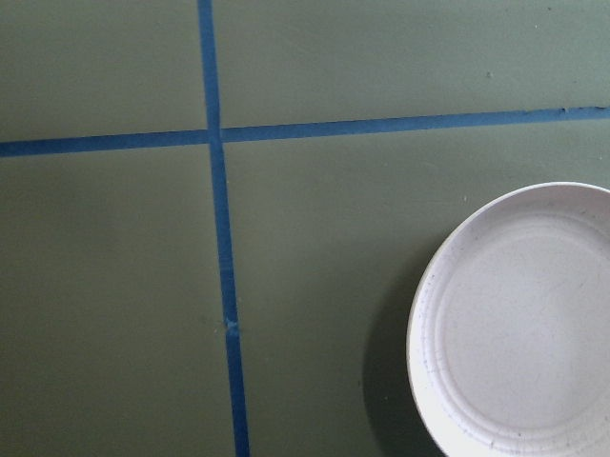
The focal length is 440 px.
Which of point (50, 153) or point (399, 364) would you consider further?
point (399, 364)

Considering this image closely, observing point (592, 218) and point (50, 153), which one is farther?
point (592, 218)

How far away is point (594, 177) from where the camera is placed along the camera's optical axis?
0.348 metres

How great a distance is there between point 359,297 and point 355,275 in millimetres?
17

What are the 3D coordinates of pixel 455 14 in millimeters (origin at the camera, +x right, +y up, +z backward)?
(111, 161, -330)

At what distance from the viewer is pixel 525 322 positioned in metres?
0.338

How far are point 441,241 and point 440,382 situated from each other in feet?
0.338

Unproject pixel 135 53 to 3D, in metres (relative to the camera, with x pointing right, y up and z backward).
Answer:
(-0.116, 0.121, -0.302)

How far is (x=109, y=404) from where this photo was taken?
306 mm

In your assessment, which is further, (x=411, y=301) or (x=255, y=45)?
(x=411, y=301)

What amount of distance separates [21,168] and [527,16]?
1.252 feet

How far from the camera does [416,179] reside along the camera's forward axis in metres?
0.329

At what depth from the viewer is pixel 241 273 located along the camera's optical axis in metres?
0.315

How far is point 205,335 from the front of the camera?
0.313 metres

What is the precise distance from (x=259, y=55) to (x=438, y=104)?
0.136 metres

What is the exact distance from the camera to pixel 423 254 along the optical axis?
13.11 inches

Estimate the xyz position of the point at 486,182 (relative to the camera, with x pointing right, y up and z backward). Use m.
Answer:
(0.138, 0.037, -0.337)

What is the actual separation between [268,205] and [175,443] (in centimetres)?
18.0

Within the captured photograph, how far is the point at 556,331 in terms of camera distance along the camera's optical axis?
0.340 m

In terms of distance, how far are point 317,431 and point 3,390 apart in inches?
8.60

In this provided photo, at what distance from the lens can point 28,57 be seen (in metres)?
0.294
